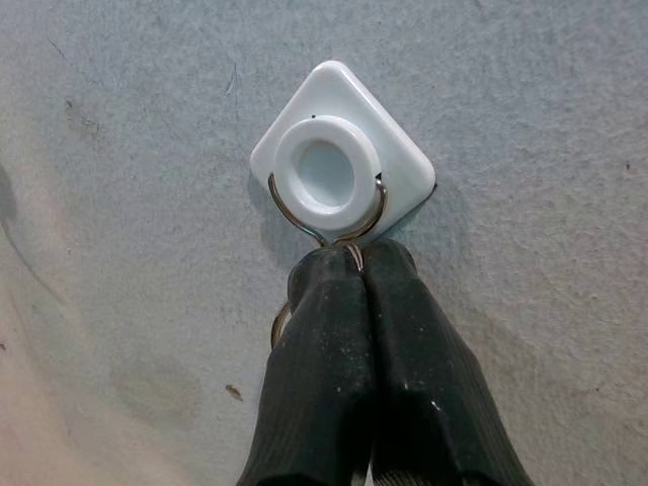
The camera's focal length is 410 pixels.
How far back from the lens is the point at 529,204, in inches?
3.5 in
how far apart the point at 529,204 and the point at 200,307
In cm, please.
12.4 cm
